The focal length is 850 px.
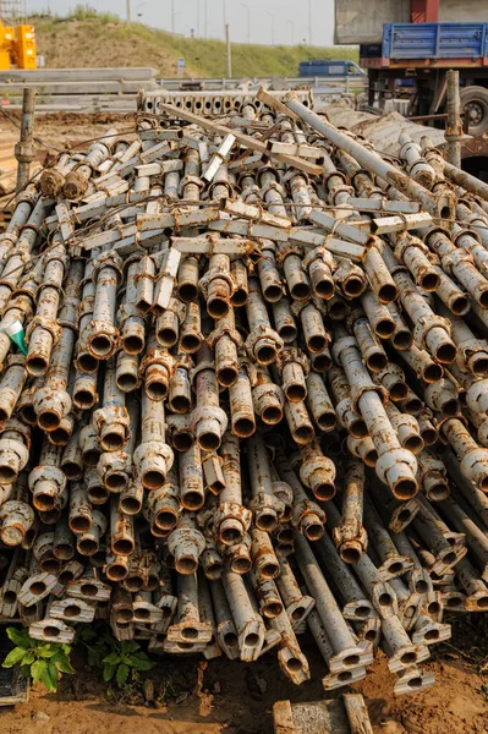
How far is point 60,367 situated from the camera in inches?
227

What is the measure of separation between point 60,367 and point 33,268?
160 centimetres

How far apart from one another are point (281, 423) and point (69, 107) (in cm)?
2494

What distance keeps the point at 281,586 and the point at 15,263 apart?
347cm

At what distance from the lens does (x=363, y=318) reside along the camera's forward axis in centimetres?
596

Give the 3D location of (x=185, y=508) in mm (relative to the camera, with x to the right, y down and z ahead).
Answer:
(-367, 883, 5324)

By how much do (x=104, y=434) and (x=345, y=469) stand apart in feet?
5.76

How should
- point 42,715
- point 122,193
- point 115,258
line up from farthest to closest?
1. point 122,193
2. point 115,258
3. point 42,715

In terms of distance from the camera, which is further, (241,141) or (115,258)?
(241,141)

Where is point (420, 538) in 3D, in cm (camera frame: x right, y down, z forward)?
(123, 120, 596)

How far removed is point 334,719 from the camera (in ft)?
16.7

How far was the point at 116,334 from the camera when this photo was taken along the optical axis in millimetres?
5641

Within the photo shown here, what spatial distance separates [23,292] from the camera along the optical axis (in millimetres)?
6355

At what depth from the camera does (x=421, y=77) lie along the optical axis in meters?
25.4

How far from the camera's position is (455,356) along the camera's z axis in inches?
218

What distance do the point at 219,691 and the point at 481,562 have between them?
1.96 metres

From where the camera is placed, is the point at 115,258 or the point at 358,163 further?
the point at 358,163

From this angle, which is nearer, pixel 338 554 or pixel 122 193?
pixel 338 554

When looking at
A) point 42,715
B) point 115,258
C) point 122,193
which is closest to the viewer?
point 42,715

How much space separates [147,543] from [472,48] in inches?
859

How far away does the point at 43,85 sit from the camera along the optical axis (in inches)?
1222

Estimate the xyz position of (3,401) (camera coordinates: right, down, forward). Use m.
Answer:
(-1.53, 0.22, 5.42)

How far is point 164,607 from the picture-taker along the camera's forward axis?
543 cm
